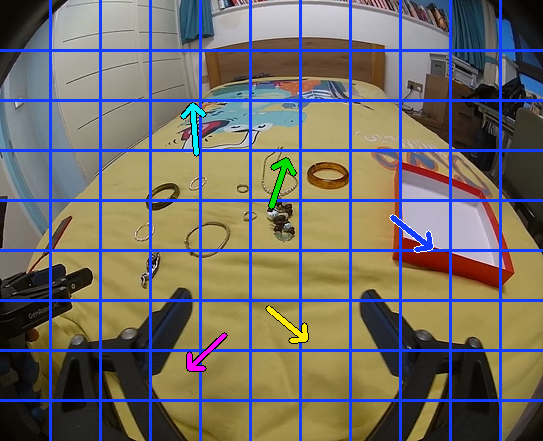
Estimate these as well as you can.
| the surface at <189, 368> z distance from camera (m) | 0.156 |
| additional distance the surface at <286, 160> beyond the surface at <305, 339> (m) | 0.235 |
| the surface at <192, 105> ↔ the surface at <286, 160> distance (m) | 1.302 |
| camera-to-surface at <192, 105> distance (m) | 1.239 |
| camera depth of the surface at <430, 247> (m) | 0.189 |
